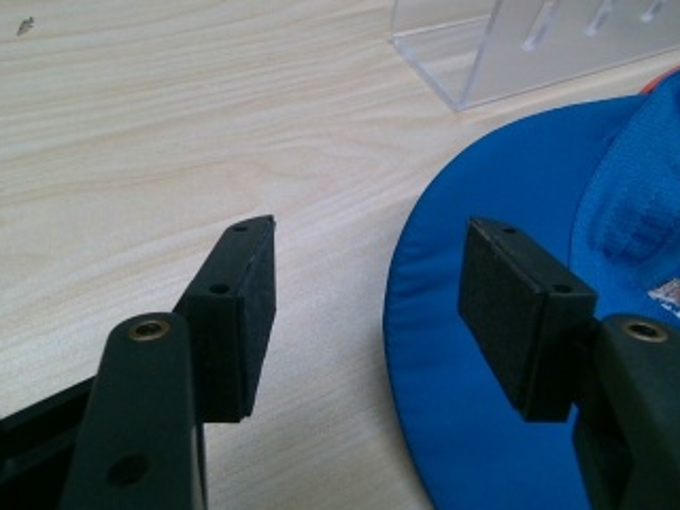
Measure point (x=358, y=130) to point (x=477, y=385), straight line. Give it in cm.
12.5 cm
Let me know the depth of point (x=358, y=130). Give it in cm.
20.9 cm
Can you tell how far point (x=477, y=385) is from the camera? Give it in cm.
13.3 cm
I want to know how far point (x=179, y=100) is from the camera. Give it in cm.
20.9 cm
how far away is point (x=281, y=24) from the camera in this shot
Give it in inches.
9.9 in
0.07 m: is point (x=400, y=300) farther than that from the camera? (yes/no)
yes
